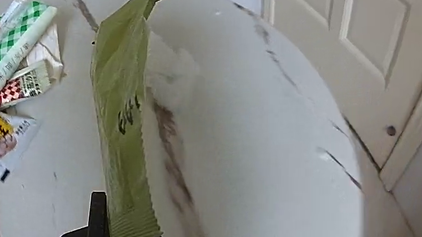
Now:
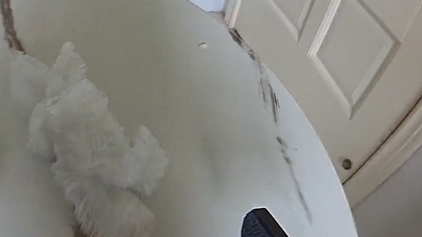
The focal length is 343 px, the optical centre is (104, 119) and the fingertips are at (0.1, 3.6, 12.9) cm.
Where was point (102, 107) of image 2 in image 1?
[159, 40]
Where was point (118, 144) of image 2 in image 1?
[170, 56]
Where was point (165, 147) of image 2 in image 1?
[199, 62]
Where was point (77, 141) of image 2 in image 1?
[148, 56]
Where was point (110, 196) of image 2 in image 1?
[169, 81]
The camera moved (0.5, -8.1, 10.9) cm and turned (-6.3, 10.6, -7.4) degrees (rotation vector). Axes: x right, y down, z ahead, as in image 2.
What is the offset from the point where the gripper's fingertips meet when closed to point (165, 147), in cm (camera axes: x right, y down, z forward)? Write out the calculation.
Match in image 1: (199, 62)
Lens distortion: small
With the camera's turn undone = (199, 62) rotated by (6.3, -10.6, 7.4) degrees = (144, 34)
Shift in y = 34 - 147 = -113 px
Pixels from centre = 34 - 119 = -85 px
Depth = (focal length * move down - pixels from centre * move ahead) / shift = (343 * (-8.1) - (-85) * 10.9) / (-113) = (-2778.3 - (-926.5)) / (-113) = -1851.8 / (-113) = 16.4 cm
Right of the camera = (x - centre x) * depth / focal length = (165 - 104) * 16.4 / 343 = 2.9 cm
Down from the camera = (y - centre y) * depth / focal length = (147 - 119) * 16.4 / 343 = 1.3 cm
From the fingertips = (right, down, depth) - fingertips = (2.9, 1.3, 16.4) - (0.1, 3.6, 12.9) = (2.8, -2.3, 3.5) cm
Between the fingers? no
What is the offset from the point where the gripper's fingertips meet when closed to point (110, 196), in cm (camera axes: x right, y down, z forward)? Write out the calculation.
Match in image 1: (169, 81)
Lens distortion: small
With the camera's turn undone = (169, 81) rotated by (6.3, -10.6, 7.4) degrees = (112, 48)
Shift in y = 48 - 196 = -148 px
Pixels from centre = 48 - 119 = -71 px
Depth = (focal length * move down - pixels from centre * move ahead) / shift = (343 * (-8.1) - (-71) * 10.9) / (-148) = (-2778.3 - (-773.9)) / (-148) = -2004.4 / (-148) = 13.5 cm
Right of the camera = (x - centre x) * depth / focal length = (110 - 104) * 13.5 / 343 = 0.2 cm
Down from the camera = (y - centre y) * depth / focal length = (196 - 119) * 13.5 / 343 = 3.0 cm
From the fingertips = (right, down, depth) - fingertips = (0.2, 3.0, 13.5) - (0.1, 3.6, 12.9) = (0.1, -0.6, 0.6) cm
Between the fingers? maybe
